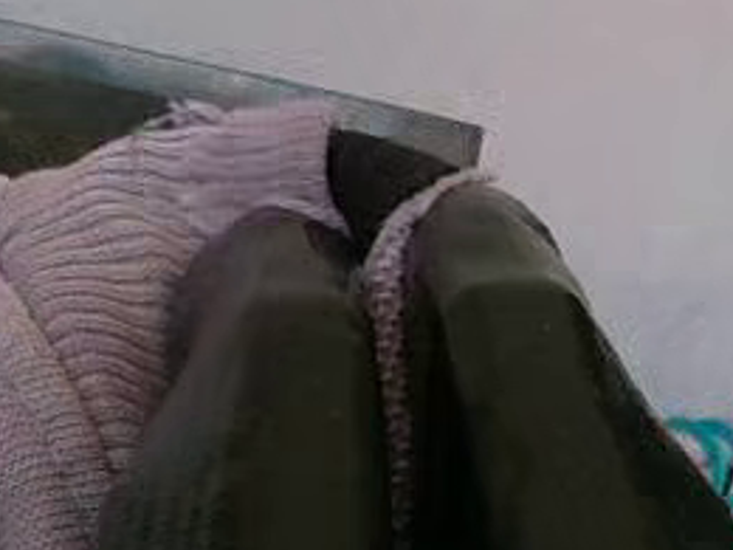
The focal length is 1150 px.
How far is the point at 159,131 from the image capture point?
0.106 metres

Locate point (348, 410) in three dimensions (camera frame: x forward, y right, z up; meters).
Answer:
(0.065, -0.001, -0.007)

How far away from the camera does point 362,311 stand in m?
0.077

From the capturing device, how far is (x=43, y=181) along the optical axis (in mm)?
101

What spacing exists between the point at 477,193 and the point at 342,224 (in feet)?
0.043

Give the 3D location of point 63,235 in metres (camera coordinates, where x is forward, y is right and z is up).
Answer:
(0.094, -0.025, 0.003)

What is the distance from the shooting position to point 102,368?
0.279ft

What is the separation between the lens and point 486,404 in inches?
2.65

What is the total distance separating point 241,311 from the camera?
7.2cm

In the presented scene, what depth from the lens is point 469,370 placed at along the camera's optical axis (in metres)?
0.070

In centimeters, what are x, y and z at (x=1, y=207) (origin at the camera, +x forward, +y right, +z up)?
(10.0, -3.3, 0.6)

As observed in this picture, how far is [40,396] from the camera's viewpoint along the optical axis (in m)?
0.082

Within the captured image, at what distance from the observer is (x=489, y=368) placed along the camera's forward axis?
0.068m
